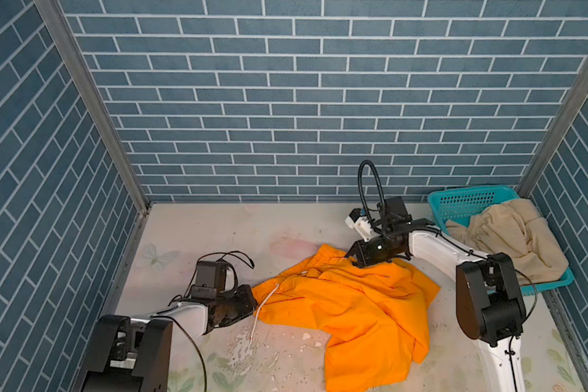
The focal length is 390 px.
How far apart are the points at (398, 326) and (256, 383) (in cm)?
34.4
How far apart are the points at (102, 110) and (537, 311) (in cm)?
123.2
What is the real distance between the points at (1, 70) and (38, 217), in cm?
28.0
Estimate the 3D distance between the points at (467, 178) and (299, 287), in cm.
65.2
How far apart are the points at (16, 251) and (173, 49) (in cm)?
55.0
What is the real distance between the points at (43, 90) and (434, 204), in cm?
97.8
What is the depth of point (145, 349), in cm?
49.2
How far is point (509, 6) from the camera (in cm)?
84.4
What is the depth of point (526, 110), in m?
1.035
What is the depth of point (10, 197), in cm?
73.4
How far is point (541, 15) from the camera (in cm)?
86.1
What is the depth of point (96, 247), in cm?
103.0
